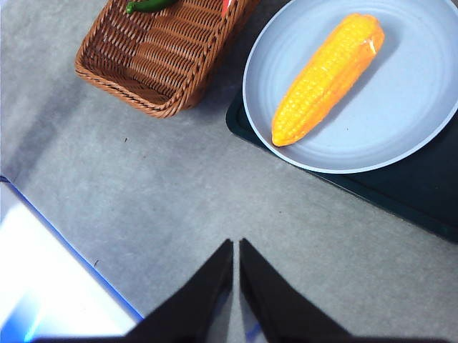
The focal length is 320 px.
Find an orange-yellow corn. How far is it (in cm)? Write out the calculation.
Pixel: (328, 76)
Edge pixels: (306, 66), (343, 96)
Span in the image = sqrt((343 - 306)**2 + (96 - 66)**2) = 48 px
True span ~ 4.3 cm
Depth = focal length * true span / span in the image = 320 * 4.3 / 48 = 28.7 cm
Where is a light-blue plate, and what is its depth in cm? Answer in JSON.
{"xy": [401, 115], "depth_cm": 28.7}
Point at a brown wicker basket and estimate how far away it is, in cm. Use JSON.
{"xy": [165, 64], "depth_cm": 41.1}
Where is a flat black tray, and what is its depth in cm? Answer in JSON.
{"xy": [429, 194], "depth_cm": 26.6}
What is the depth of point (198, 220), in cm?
34.6
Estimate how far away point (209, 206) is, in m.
0.346
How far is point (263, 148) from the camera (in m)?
0.334
